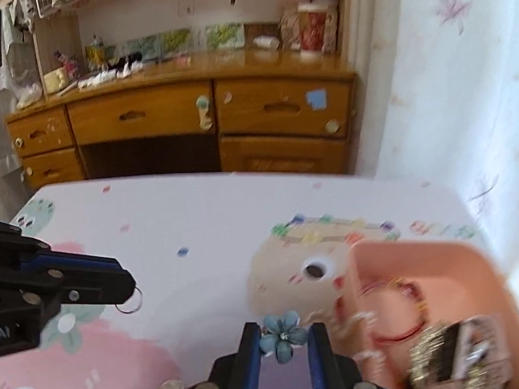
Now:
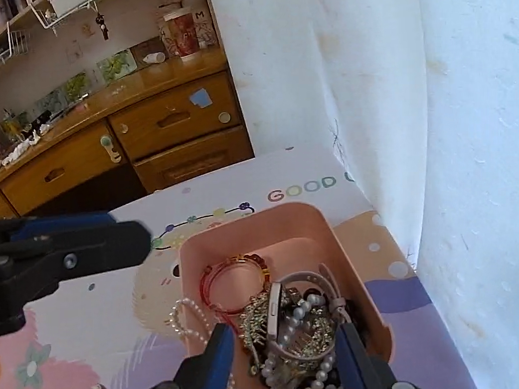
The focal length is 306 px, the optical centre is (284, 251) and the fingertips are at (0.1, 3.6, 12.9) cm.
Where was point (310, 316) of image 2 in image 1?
[475, 364]
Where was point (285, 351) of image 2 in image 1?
out of view
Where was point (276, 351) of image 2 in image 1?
out of view
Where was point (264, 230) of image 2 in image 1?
[421, 261]
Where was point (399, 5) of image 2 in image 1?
out of view
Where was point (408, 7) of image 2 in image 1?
out of view
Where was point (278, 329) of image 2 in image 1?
[461, 371]
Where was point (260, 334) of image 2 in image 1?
[429, 371]
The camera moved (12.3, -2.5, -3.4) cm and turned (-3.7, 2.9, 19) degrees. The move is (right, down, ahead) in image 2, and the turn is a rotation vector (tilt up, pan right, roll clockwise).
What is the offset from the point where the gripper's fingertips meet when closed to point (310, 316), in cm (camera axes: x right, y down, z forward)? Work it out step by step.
In image 1: (475, 364)
Lens distortion: too large to triangulate
Depth: about 21.8 cm
Right of the camera = (x - centre x) * depth / focal length = (310 - 284) * 21.8 / 306 = 1.9 cm
Down from the camera = (y - centre y) * depth / focal length = (316 - 251) * 21.8 / 306 = 4.6 cm
From the fingertips = (right, down, depth) - fingertips = (1.9, 4.6, 21.8) - (0.1, 3.6, 12.9) = (1.8, 1.0, 8.9) cm
Between the fingers? no
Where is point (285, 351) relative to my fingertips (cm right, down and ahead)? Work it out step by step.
In image 1: out of view, so can't triangulate
Depth: about 19.8 cm
Right of the camera: about 0.1 cm
Down from the camera: about 6.7 cm
From the fingertips = (right, down, depth) - fingertips = (0.1, 6.7, 19.8) - (0.1, 3.6, 12.9) = (0.0, 3.1, 6.9) cm
Between the fingers? no
